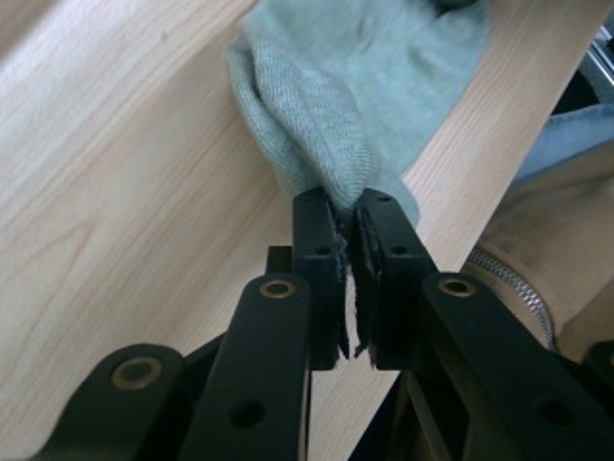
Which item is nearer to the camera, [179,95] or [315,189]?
[315,189]

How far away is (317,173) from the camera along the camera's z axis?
10.7cm

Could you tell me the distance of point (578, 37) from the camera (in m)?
0.206

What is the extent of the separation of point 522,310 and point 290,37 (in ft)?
0.534

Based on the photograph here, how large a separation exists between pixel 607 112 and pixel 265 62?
297mm

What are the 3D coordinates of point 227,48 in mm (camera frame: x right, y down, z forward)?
(-28, -63, 146)

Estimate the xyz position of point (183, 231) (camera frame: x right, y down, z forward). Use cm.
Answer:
(-4.2, 0.0, 14.2)

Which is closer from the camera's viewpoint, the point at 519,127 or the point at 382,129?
the point at 382,129

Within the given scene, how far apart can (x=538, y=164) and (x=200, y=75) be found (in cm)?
25.0

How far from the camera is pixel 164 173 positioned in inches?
5.54

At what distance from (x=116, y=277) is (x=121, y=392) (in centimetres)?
8.9

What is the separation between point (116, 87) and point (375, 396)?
0.147m

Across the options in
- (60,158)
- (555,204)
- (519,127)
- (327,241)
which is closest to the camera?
(327,241)

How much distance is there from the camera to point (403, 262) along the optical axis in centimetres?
7.6

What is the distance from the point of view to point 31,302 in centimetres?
12.8

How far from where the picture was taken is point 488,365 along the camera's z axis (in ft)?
0.177

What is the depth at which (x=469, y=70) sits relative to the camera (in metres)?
0.177

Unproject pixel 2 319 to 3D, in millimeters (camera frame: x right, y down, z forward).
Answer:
(-91, 27, 125)

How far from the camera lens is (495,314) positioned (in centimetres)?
6.4

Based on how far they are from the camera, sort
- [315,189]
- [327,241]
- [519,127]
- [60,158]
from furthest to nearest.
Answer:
[519,127] > [60,158] > [315,189] > [327,241]

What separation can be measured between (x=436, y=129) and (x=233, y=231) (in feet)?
0.309

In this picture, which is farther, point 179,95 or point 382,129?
point 382,129

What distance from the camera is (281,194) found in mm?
154
